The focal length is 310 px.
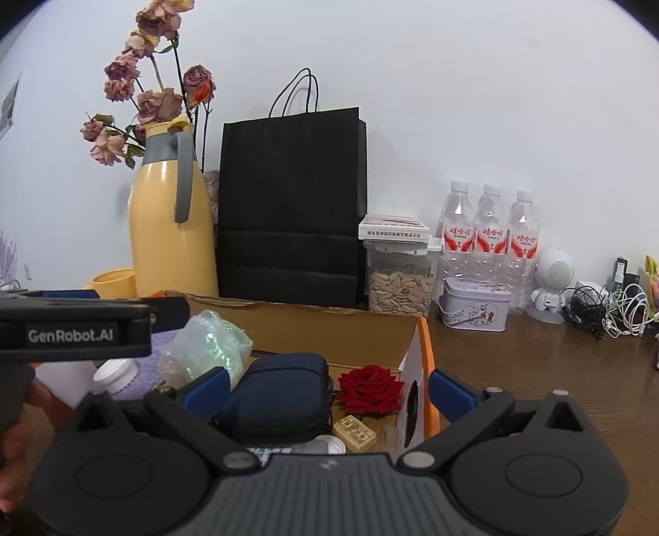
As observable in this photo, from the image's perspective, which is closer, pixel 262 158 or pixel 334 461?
pixel 334 461

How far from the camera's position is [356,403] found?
0.798 ft

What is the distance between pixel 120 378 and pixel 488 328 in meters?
0.468

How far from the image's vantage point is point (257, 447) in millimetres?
159

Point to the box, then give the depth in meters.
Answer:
(329, 325), 0.323 meters

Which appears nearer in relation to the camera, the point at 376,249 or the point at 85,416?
the point at 85,416

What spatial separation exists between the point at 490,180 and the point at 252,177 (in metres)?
0.424

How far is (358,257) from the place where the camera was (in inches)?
18.24

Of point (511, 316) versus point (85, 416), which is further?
point (511, 316)

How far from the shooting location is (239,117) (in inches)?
21.33

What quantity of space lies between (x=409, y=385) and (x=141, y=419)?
0.730 feet

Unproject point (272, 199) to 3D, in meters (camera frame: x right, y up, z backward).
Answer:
(-0.095, 0.159, -0.476)

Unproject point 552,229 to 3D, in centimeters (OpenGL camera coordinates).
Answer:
(42.7, 13.2, -46.7)

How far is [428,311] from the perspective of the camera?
450mm

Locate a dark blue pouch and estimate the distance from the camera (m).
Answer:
[280, 396], 0.179 m

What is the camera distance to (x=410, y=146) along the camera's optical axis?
0.494m

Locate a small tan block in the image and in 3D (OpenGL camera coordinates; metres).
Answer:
(354, 432), at (0.018, -0.104, -0.220)

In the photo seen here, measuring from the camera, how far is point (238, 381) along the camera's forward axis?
0.194m

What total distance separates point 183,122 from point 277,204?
0.203m

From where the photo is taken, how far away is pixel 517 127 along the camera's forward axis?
16.76 inches
